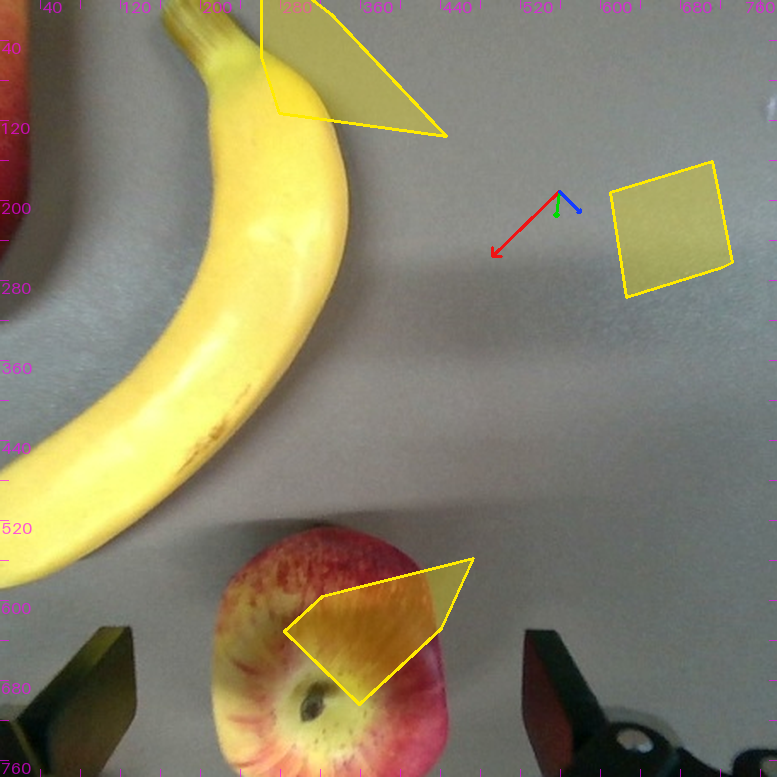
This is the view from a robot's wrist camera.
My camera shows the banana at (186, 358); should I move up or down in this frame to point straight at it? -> up
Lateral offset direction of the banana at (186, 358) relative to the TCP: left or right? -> left
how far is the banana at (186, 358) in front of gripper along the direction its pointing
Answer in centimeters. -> 2.1
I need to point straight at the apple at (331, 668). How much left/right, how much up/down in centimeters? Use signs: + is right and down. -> (0.1, 0.1)
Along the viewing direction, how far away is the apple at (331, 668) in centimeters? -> 16.5
